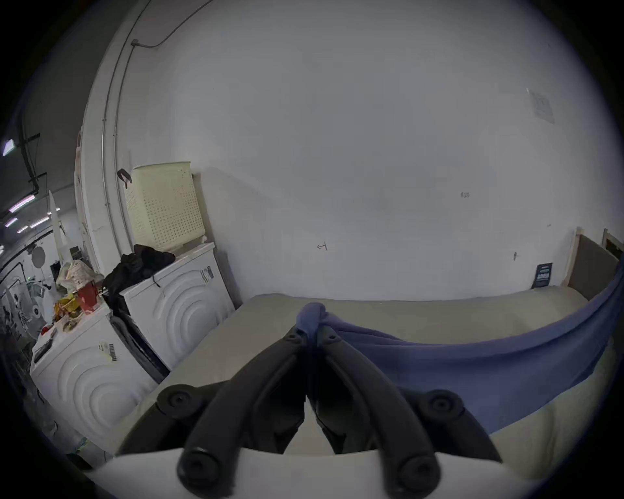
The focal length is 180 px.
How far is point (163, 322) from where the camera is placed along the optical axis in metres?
0.583

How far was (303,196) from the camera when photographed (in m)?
0.786

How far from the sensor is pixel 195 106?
2.540ft

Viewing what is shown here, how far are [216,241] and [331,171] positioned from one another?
818 mm

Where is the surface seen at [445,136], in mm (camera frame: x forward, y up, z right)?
(498, 439, 513)

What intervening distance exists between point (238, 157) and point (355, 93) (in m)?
0.633

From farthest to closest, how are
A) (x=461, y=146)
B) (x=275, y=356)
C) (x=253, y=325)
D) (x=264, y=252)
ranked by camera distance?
1. (x=264, y=252)
2. (x=253, y=325)
3. (x=461, y=146)
4. (x=275, y=356)

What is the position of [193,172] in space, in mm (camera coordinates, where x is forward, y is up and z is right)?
(948, 492, -758)

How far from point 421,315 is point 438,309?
0.296 feet

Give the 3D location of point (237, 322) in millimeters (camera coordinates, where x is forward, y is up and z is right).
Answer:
(780, -340, -352)

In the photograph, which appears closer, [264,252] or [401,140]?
[401,140]

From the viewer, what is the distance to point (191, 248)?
2.880 feet

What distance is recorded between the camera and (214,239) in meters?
1.068

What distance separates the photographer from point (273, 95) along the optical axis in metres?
0.646

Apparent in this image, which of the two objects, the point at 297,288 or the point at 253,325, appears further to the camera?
the point at 297,288

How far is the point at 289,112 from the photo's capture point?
0.663 metres

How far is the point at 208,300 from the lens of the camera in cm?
85.9

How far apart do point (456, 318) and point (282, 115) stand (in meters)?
1.134

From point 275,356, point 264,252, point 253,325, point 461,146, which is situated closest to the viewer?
point 275,356

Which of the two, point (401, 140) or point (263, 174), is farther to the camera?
point (263, 174)

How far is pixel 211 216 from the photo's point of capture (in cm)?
101.2

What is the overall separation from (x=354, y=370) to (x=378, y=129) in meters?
0.772

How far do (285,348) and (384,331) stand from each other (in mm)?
660
